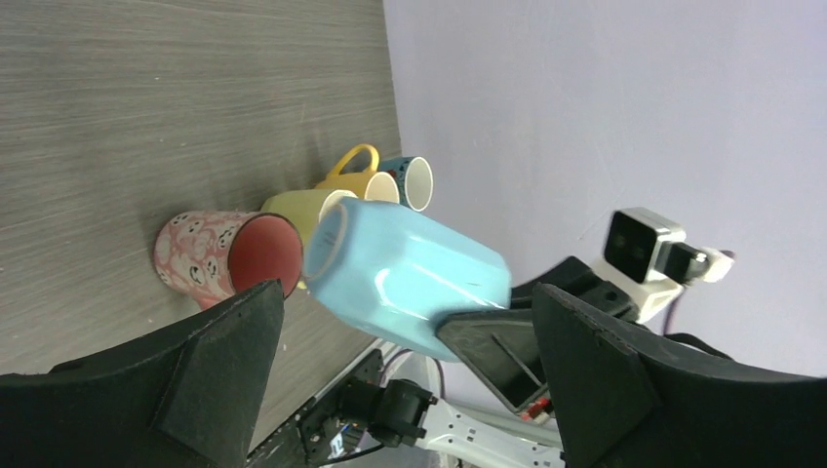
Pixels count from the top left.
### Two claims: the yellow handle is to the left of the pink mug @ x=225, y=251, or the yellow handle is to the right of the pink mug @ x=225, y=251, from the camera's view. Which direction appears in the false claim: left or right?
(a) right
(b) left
(b)

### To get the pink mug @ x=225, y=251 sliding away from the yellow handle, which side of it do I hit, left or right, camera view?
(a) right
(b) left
(a)

